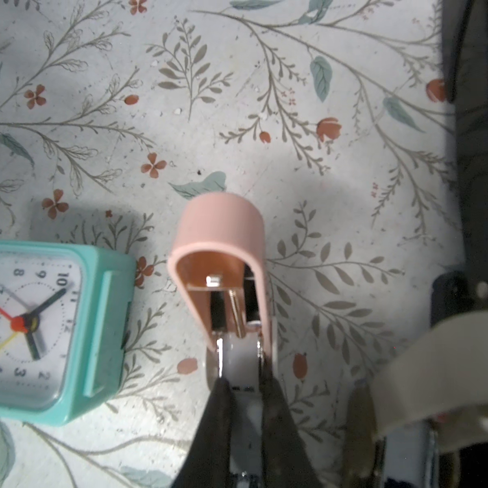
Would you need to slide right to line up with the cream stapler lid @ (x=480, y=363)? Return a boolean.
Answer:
true
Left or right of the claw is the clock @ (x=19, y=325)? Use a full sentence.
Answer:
To center on the clock @ (x=19, y=325), the arm must translate left.
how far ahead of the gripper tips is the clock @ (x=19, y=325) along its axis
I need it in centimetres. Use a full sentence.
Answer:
Counting only the direction the gripper points, the clock @ (x=19, y=325) is ahead of the jaw tips by 1.7 cm.
